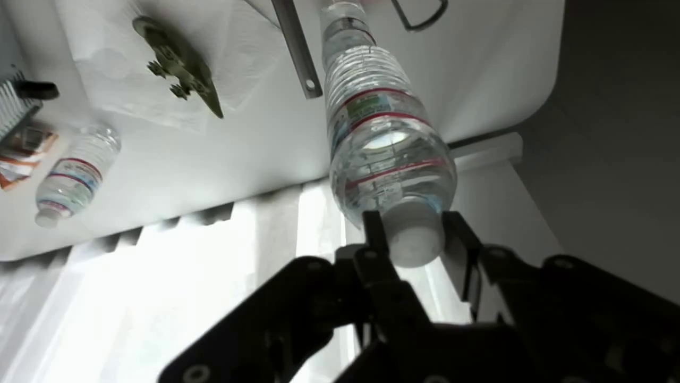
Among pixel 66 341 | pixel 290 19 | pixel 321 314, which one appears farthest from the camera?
pixel 66 341

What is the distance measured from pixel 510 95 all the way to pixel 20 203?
0.939 metres

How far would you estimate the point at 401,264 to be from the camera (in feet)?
0.535

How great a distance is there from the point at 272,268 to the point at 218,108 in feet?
0.890

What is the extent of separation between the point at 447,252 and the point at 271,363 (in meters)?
0.098

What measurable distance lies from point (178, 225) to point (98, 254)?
0.605 feet

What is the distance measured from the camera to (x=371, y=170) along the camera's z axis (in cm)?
18.3

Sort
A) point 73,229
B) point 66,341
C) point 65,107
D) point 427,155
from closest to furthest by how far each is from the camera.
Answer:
1. point 427,155
2. point 65,107
3. point 66,341
4. point 73,229

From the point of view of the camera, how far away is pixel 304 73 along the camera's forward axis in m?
0.507

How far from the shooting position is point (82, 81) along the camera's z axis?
1.951 ft

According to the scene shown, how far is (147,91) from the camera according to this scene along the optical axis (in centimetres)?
61.5

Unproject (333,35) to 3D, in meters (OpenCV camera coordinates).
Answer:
(-0.008, -0.170, 0.420)

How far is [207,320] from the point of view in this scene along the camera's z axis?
0.628 metres

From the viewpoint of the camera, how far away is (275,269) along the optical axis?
0.646m

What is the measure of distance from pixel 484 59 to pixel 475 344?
24.44 inches

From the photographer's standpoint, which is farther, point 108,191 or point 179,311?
point 108,191

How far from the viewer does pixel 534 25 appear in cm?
58.8

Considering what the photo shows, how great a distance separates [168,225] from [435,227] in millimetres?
783

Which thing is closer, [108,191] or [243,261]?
[243,261]

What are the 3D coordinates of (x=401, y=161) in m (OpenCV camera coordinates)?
(0.028, -0.015, 0.181)

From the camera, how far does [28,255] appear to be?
867 millimetres

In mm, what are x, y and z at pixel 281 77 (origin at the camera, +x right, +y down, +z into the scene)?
(-94, -184, 618)
